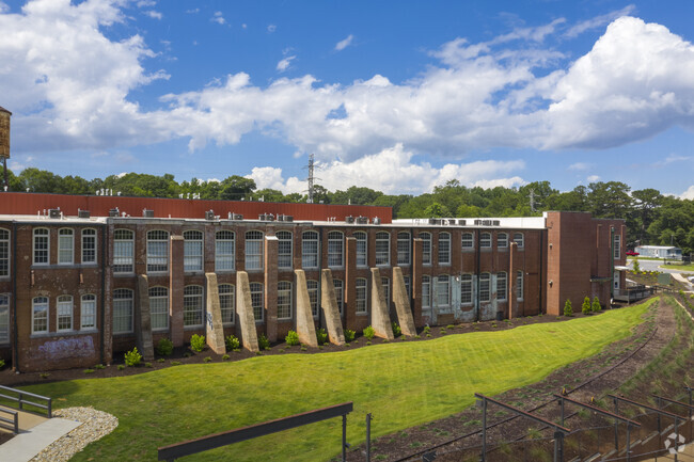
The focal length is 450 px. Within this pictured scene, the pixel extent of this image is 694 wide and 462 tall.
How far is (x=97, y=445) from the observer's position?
14547mm

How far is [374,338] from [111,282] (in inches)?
654

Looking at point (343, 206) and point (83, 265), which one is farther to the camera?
point (343, 206)

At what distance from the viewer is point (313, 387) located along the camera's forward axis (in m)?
20.6

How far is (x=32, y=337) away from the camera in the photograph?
21453mm

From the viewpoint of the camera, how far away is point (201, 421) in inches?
655

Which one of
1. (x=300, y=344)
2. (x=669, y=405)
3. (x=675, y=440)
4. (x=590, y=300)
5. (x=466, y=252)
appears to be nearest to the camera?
(x=675, y=440)

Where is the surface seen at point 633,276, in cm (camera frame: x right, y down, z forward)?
(4405, 705, 6925)

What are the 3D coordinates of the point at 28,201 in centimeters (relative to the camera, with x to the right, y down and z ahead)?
(-2303, -216, 3256)

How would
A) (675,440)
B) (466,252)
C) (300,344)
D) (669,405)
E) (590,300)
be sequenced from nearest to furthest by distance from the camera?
(675,440)
(669,405)
(300,344)
(466,252)
(590,300)

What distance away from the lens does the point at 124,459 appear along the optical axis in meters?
13.8

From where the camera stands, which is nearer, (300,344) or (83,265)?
(83,265)

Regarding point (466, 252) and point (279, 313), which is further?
point (466, 252)

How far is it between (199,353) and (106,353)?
4.63 meters

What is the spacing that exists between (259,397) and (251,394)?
533 mm

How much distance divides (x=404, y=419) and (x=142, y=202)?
2854cm

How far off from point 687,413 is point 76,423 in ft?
81.0

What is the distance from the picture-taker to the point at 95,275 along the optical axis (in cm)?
2300

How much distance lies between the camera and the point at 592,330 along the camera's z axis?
33562 mm

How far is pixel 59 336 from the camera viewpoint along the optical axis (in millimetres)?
22062

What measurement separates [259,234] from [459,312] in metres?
17.8

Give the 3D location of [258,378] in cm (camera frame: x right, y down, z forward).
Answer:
(-423, 708, 2166)

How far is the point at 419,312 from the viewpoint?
3397 centimetres
